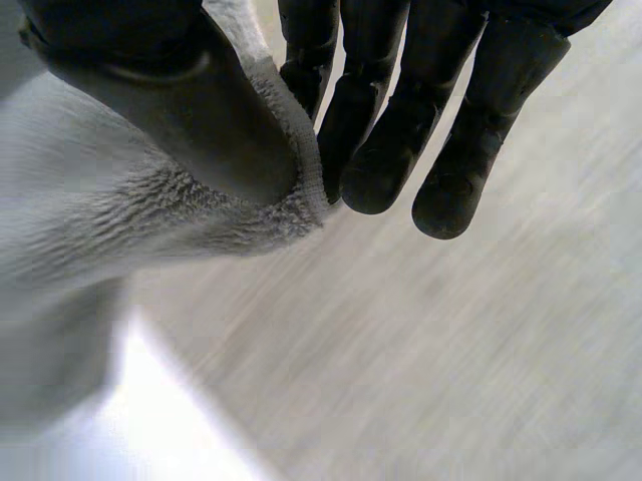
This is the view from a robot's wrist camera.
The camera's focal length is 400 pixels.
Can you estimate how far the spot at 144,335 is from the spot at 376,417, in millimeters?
roughly 382 mm
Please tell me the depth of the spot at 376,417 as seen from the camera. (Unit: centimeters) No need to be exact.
roughly 58 cm
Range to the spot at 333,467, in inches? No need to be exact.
roughly 23 in
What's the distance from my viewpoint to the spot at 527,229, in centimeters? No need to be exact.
roughly 56 cm
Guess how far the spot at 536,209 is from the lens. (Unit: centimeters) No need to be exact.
roughly 56 cm
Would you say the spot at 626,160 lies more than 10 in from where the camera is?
yes
